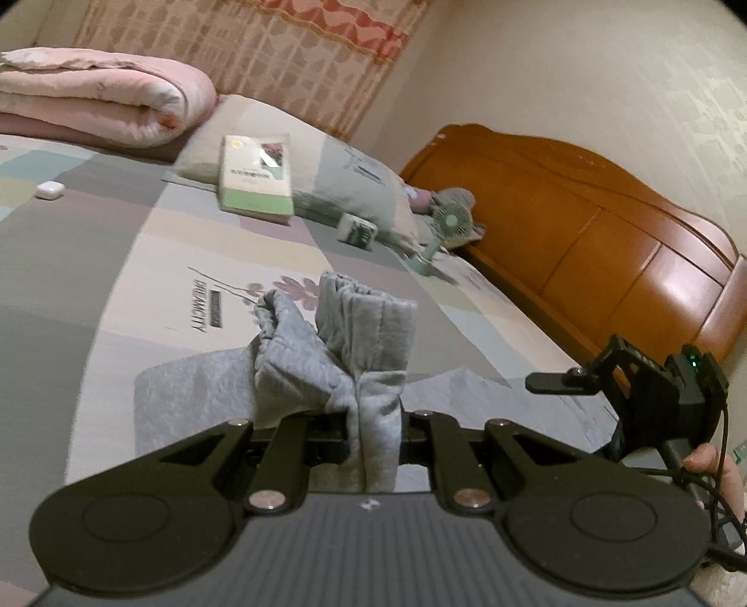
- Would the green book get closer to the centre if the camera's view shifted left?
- yes
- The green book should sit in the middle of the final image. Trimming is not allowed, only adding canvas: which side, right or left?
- left
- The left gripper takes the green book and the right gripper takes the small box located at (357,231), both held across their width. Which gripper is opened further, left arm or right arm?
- left arm
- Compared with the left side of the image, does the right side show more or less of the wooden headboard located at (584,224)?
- more
